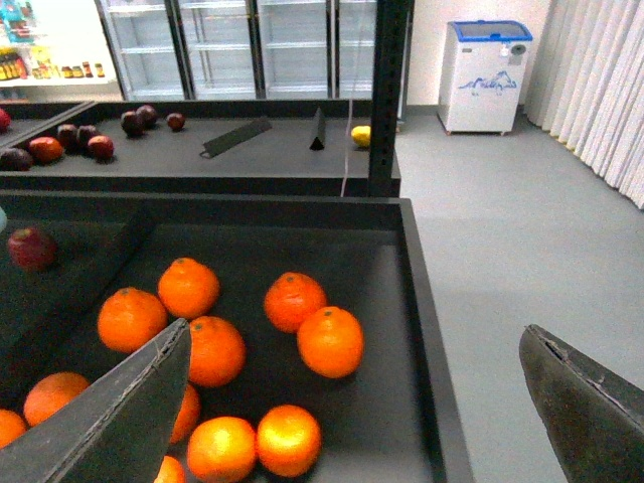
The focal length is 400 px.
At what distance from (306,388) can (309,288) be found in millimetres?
147

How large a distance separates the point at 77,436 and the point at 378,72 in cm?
78.7

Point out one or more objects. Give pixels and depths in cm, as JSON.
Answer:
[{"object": "oranges", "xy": [330, 340], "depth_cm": 53.1}]

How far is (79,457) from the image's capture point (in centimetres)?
6.1

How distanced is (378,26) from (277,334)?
1.851ft

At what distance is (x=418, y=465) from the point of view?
464mm

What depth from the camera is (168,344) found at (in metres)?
0.09

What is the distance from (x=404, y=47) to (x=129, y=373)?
77.4 cm

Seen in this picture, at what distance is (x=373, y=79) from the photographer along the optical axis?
0.77 m

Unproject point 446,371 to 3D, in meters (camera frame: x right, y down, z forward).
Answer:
(0.157, 0.159, 0.507)

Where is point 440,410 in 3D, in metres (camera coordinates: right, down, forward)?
(0.137, 0.190, 0.464)

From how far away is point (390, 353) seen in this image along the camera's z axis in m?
0.61

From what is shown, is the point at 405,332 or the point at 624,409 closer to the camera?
the point at 624,409

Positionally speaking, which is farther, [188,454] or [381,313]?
[381,313]

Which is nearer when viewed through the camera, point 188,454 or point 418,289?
point 188,454

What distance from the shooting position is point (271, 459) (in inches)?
16.95

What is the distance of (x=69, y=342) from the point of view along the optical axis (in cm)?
65.0

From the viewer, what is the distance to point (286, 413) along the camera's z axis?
465mm
